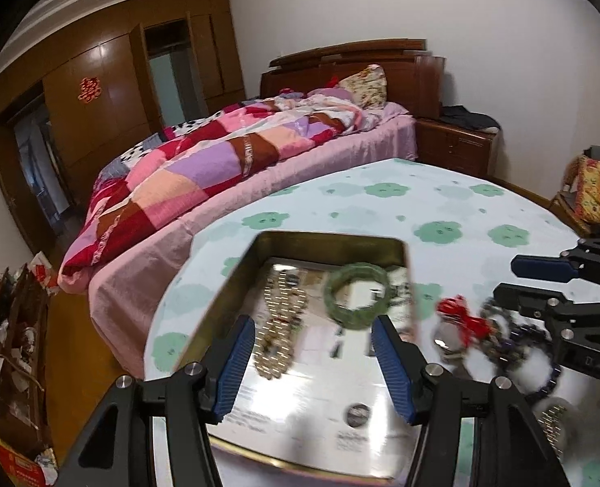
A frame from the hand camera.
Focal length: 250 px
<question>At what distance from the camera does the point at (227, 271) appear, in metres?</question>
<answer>0.279 metres</answer>
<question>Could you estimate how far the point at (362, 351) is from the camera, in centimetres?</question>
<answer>18.2 centimetres</answer>
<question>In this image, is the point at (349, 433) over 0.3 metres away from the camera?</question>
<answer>nope</answer>
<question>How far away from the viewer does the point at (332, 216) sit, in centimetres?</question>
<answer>34.0 centimetres</answer>
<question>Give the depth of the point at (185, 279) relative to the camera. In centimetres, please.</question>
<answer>28.1 centimetres</answer>
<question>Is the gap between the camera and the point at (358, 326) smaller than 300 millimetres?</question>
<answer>yep</answer>
